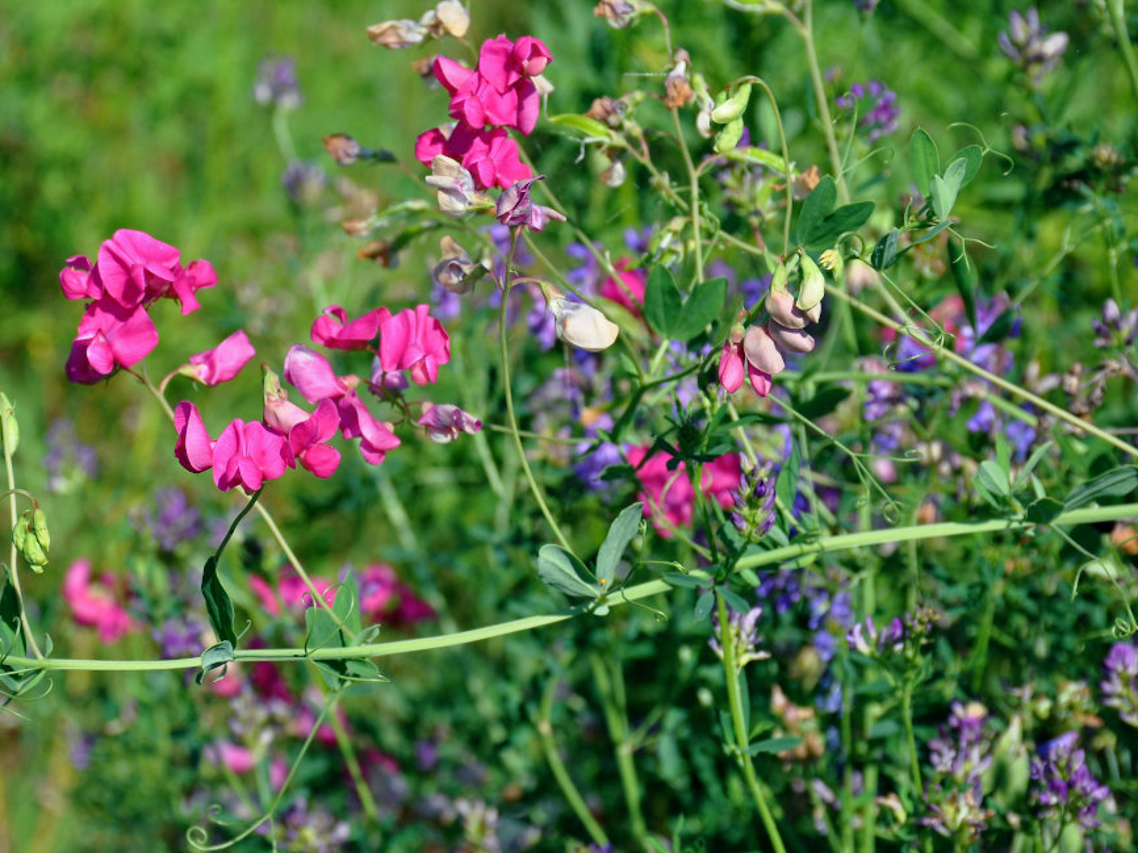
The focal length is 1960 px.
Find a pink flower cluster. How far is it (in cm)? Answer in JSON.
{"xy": [329, 398], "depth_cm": 53.6}
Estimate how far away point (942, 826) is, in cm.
59.6
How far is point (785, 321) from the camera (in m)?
0.494
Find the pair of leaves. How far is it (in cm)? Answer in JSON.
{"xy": [606, 561], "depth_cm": 53.2}
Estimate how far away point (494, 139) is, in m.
0.551
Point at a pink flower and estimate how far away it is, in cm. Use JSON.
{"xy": [678, 488], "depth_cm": 66.3}
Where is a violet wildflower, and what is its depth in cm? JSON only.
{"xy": [958, 776], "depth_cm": 60.0}
